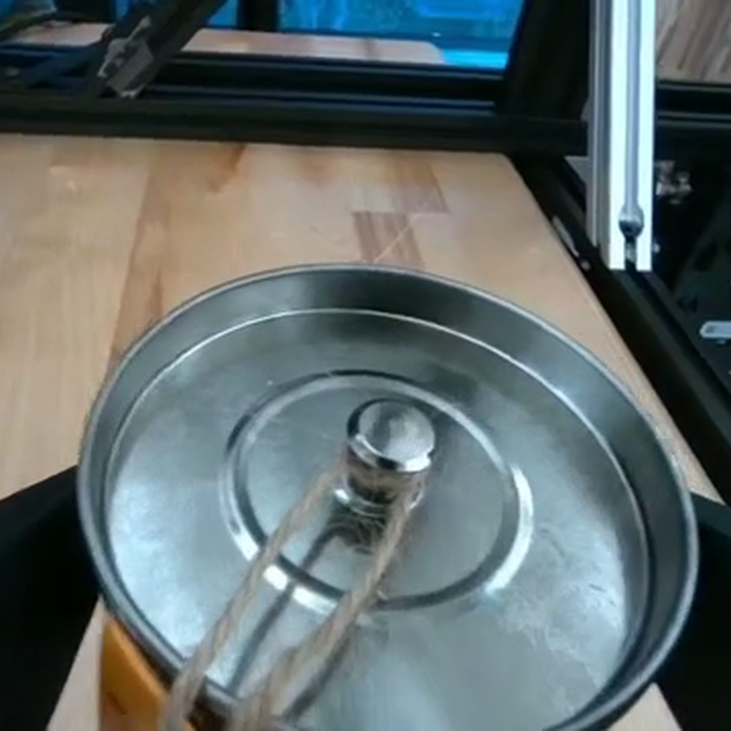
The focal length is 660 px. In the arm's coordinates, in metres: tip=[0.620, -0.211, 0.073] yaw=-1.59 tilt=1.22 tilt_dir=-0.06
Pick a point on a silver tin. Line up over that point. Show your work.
Silver tin: at (384, 498)
Where the gripper would land: (349, 486)
Gap right in the picture ≈ -0.001 m
Gap up in the picture ≈ -0.018 m
Picture right, in the arm's axes = (cos(yaw), sin(yaw)) = (cos(-1.59), sin(-1.59)) = (-0.019, -1.000)
Picture up, in the arm's axes = (-sin(yaw), cos(yaw)) = (1.000, -0.019)
Move = gap right * picture right + gap up * picture up = -0.001 * (-0.019, -1.000) + (-0.018) * (1.000, -0.019) = (-0.018, 0.001) m
Goal = tip + move = (0.620, -0.211) + (-0.018, 0.001) = (0.602, -0.210) m
Length of the move = sqrt((-0.018)^2 + 0.001^2) = 0.018 m
Lined up already (within 0.02 m)? 0.018 < 0.02, so yes
